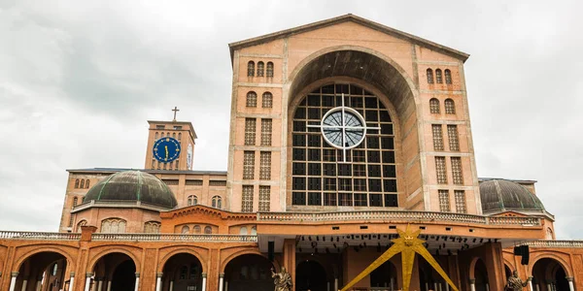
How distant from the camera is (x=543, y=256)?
4097cm

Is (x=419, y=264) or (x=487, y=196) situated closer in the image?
(x=419, y=264)

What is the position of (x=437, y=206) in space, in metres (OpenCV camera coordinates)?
(13.37, 5.55, 44.62)

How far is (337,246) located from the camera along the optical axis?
1446 inches

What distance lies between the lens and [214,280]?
3672cm

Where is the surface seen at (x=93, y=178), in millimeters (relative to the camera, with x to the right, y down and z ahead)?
(-25550, 4332, 63062)

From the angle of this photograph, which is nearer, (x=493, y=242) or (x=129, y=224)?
(x=493, y=242)

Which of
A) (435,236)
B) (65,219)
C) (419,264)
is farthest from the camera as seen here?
(65,219)

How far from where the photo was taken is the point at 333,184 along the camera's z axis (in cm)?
4903

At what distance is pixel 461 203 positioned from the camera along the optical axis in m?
45.3

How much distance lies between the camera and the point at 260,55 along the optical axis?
48.0 meters

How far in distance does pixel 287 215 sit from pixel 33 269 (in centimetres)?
2220

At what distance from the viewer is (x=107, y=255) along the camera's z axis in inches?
1614

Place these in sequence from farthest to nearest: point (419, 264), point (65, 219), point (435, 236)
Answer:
point (65, 219), point (419, 264), point (435, 236)

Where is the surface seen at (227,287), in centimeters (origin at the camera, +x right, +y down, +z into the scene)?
(-527, 1179, 4044)

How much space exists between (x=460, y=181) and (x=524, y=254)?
1170cm

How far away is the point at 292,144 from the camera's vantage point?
49.8 meters

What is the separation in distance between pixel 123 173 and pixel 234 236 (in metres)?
16.7

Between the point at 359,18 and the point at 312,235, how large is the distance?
85.7 feet

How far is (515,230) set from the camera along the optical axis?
33.2 metres

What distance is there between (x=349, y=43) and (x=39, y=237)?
32642 millimetres

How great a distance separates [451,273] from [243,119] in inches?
882
